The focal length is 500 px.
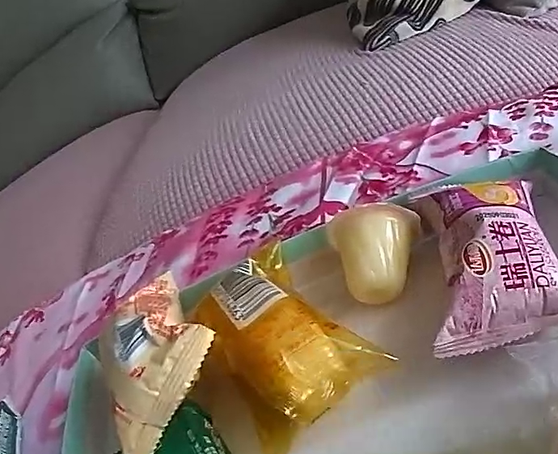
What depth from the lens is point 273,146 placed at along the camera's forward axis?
17.19 inches

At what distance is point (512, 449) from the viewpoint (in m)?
0.151

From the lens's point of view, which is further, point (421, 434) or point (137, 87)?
point (137, 87)

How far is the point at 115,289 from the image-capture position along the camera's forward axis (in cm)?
37.9

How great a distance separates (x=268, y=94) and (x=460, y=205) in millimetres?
346

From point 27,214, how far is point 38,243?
0.483 ft

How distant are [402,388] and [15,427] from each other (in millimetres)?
281

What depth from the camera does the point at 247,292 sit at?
0.685 ft

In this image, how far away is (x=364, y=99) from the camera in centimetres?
43.1

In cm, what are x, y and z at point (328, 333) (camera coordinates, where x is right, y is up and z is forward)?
(1.9, -4.1, 19.1)

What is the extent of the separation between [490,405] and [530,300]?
0.145 ft

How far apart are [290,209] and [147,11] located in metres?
0.760

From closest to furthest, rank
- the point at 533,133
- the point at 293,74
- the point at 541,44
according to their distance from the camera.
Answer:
the point at 533,133, the point at 541,44, the point at 293,74

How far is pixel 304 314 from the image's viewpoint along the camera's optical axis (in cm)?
19.6

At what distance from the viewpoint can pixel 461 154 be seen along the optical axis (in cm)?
31.2

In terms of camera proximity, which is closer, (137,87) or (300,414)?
(300,414)

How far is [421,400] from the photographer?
0.185m

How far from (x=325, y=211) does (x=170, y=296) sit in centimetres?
11.4

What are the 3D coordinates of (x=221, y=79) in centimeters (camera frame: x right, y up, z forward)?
(-8.8, 20.8, 68.1)

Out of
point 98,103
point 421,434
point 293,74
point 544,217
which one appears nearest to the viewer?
point 421,434

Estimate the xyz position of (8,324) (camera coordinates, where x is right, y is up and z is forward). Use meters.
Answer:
(-0.275, -0.074, 0.441)

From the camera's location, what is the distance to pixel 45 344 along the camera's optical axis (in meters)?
0.371

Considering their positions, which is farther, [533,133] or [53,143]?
[53,143]
